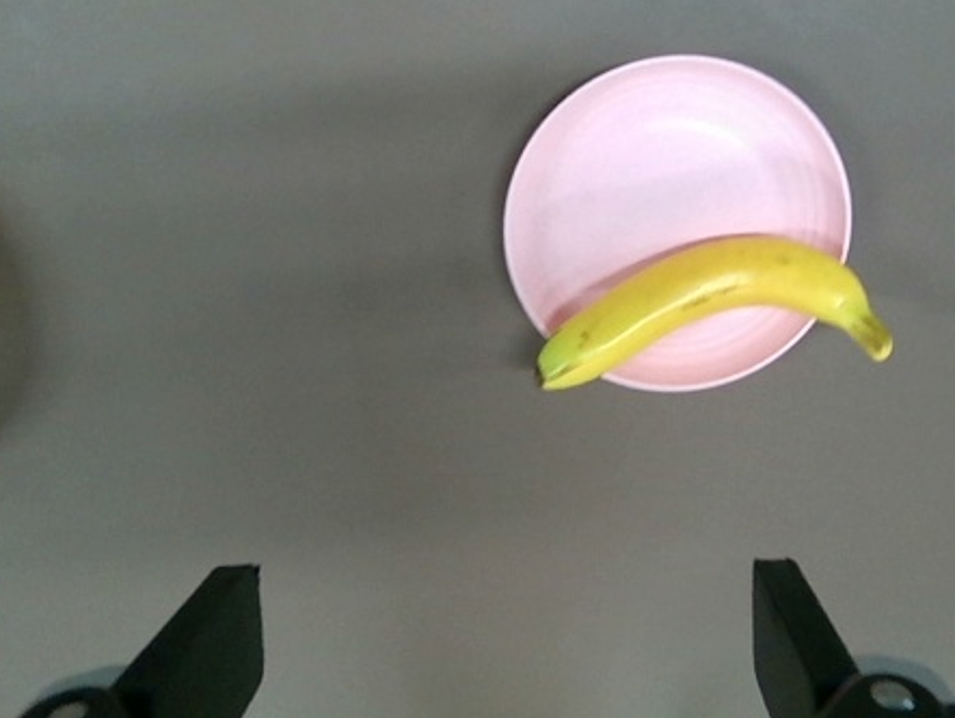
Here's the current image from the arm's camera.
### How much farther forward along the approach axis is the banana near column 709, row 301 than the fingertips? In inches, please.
12 inches along the approach axis.

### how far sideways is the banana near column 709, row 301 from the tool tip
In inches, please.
It's 4 inches to the right.

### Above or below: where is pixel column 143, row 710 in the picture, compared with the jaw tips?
Pixel column 143, row 710 appears below the jaw tips in the picture.

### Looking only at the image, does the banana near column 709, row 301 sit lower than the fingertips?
No.

